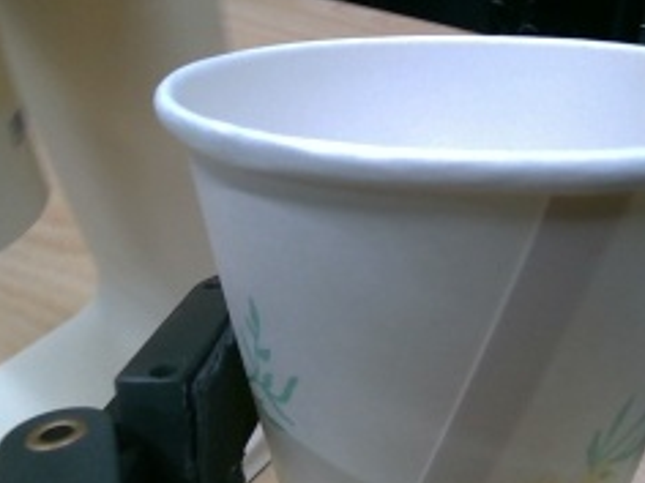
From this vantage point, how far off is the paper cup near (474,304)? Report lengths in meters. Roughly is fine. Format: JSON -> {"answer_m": 0.05}
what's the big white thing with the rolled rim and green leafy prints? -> it's a paper cup.
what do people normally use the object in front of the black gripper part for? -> it's normally used for holding drinks.
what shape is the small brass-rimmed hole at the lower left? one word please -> round
